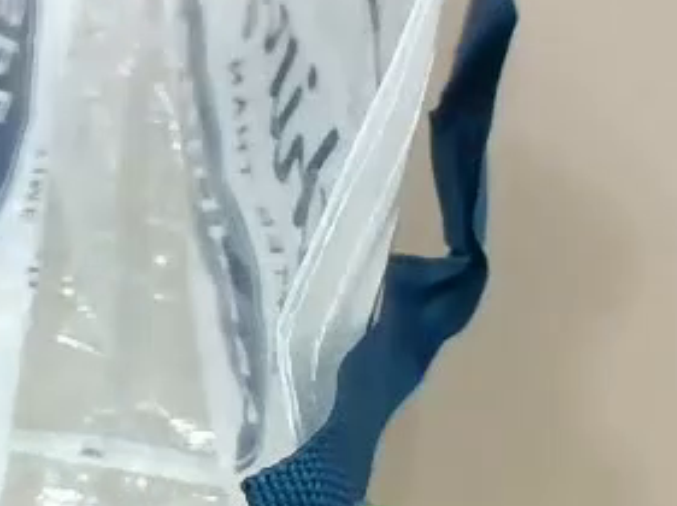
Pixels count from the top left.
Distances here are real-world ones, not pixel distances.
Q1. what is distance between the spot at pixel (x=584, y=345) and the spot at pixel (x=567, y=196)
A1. approx. 6.2 cm

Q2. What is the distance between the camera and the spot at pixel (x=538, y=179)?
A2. approx. 36.5 cm

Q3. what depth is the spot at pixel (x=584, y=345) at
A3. approx. 36.1 cm

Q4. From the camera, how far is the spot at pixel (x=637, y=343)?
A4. approx. 35.7 cm

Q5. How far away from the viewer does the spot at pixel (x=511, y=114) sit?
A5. approx. 36.7 cm

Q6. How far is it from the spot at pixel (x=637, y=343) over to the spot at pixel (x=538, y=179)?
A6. approx. 7.9 cm

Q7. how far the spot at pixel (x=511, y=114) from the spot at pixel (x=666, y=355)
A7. approx. 11.9 cm

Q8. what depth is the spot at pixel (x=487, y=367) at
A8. approx. 36.6 cm

